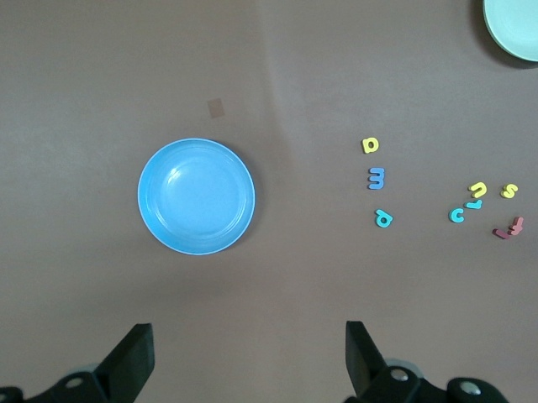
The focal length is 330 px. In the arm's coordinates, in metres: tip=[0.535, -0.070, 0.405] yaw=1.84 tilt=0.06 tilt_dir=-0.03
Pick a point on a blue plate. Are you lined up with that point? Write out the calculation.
Blue plate: at (197, 201)
Where the gripper would land: (270, 206)
Error right in the image ≈ -0.127 m
Error up in the image ≈ 0.013 m
Image right, in the arm's axes = (cos(yaw), sin(yaw)) = (cos(1.84), sin(1.84)) = (-0.266, 0.964)
Image up, in the arm's axes = (-sin(yaw), cos(yaw)) = (-0.964, -0.266)
Move = error right × image right + error up × image up = -0.127 × (-0.266, 0.964) + 0.013 × (-0.964, -0.266) = (0.021, -0.126) m
New position = tip + move = (0.535, -0.070) + (0.021, -0.126) = (0.556, -0.196) m
Length of the move = √(0.021² + (-0.126)²) = 0.128 m
Lined up (within 0.02 m)? 0.128 ≥ 0.02, so no
